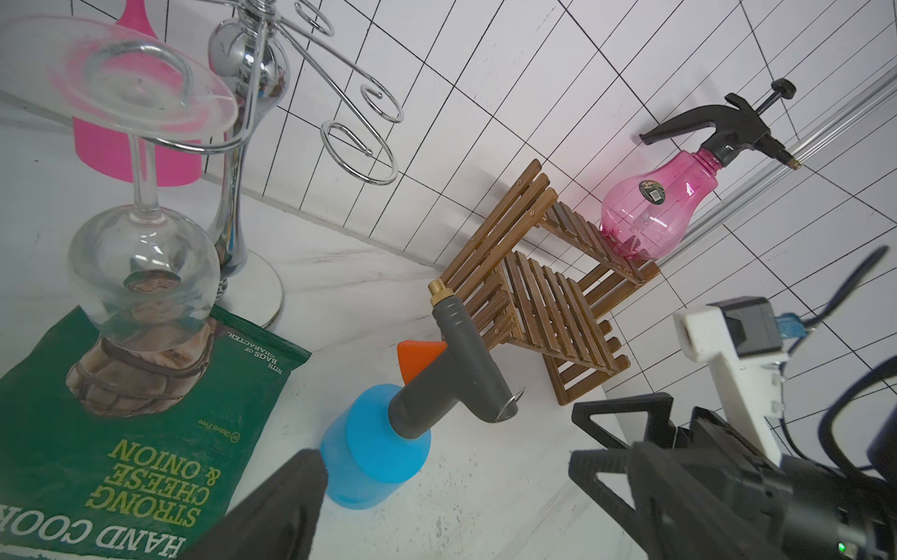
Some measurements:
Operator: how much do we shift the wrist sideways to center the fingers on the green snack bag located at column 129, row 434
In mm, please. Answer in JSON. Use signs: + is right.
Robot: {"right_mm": -242}
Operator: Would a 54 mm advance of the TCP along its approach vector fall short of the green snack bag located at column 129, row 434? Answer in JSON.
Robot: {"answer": true}
